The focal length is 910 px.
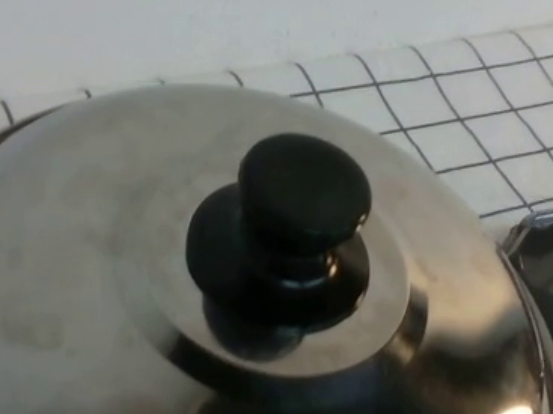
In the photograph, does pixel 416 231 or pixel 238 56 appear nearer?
pixel 416 231

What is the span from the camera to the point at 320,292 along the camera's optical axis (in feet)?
0.866

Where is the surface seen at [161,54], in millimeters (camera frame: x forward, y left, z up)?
(562, 70, 92)

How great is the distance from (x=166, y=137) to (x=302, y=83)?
316mm

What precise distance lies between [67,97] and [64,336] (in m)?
0.317

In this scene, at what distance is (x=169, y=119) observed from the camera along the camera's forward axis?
0.330m

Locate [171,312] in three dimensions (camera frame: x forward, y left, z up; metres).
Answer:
(0.263, 0.031, -0.031)

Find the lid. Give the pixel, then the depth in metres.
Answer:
(201, 389), 0.251 metres

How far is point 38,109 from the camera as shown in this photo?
55.1cm

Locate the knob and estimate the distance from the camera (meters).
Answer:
(291,229), 0.246 meters

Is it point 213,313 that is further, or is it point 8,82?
point 8,82

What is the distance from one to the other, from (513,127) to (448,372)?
1.378ft

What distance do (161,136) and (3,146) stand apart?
54 mm

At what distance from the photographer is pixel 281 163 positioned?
0.259 meters

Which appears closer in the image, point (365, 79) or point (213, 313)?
point (213, 313)

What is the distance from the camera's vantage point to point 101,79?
1.822 feet

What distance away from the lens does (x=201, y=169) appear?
30.7 centimetres

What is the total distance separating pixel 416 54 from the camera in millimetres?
687

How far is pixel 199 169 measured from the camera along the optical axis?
30.7cm
